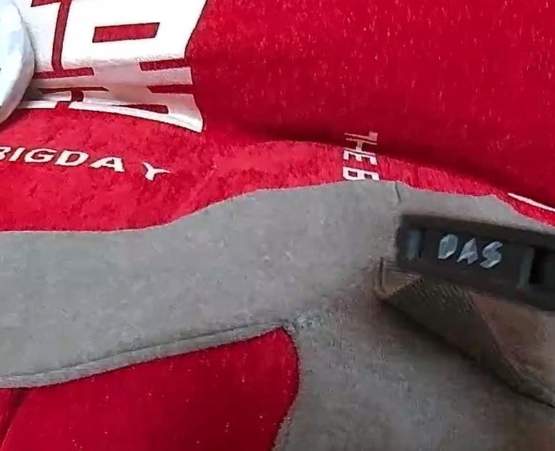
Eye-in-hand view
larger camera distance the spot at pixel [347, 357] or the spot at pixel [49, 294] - the spot at pixel [49, 294]
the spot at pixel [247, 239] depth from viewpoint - 289mm
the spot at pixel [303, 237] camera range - 289mm
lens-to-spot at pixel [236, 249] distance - 281mm
